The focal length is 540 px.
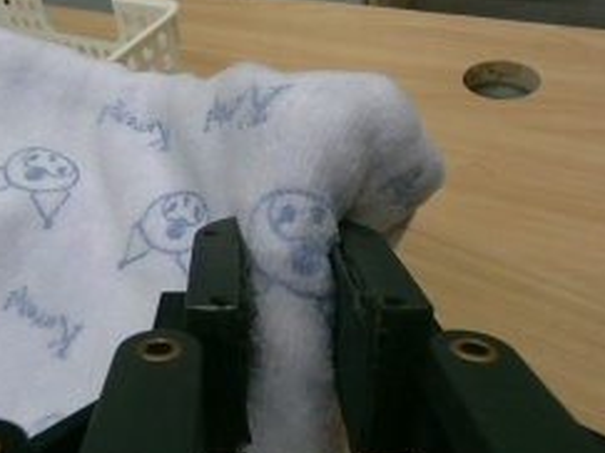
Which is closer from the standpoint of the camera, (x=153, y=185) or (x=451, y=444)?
(x=451, y=444)

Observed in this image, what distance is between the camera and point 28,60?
0.518 ft

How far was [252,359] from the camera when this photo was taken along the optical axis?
0.087m

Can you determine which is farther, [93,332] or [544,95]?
[544,95]

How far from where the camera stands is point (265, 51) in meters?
0.453

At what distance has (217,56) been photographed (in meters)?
0.456

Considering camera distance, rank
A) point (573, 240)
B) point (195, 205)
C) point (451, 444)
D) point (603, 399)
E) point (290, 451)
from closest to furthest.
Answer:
point (451, 444) < point (290, 451) < point (195, 205) < point (603, 399) < point (573, 240)

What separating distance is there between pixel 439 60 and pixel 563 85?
8.5 centimetres

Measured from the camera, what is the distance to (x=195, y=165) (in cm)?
12.4

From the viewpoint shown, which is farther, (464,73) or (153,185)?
(464,73)

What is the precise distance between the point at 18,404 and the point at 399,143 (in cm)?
8.5

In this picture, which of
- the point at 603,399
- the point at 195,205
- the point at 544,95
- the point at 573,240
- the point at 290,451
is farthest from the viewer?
the point at 544,95

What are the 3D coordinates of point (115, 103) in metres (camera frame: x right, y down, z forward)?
(-0.054, -0.036, 0.152)

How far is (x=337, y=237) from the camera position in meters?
0.095

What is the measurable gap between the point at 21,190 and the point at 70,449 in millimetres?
88

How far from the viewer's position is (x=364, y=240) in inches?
3.75

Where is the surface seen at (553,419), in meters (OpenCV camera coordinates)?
(0.026, 0.020, 0.060)

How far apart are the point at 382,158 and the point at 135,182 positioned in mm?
60

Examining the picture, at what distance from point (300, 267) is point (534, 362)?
189 mm

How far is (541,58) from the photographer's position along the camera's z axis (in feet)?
1.332

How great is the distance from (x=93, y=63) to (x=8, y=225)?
65mm

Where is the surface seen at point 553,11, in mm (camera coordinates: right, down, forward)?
(684, -593, 1578)

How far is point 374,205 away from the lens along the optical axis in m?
0.111
